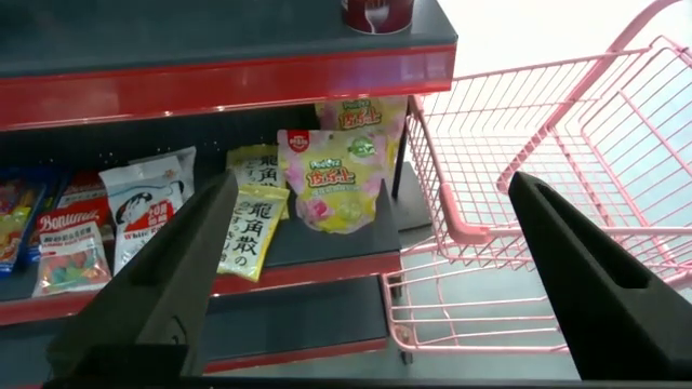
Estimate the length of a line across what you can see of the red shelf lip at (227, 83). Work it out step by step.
True span ≈ 3.9 cm
Edges: (226, 63), (229, 109)
Span in pixels = sqrt((229 - 226)^2 + (109 - 63)^2) = 46 px
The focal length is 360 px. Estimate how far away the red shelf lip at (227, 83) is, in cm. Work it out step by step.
Distance = focal length * true span / span in pixels = 360 * 3.9 / 46 = 30.5 cm
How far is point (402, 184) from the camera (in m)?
1.333
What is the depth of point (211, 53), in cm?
30.4
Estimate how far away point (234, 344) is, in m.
0.952
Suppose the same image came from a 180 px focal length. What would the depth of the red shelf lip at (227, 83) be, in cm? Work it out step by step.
Distance = focal length * true span / span in pixels = 180 * 3.9 / 46 = 15.3 cm
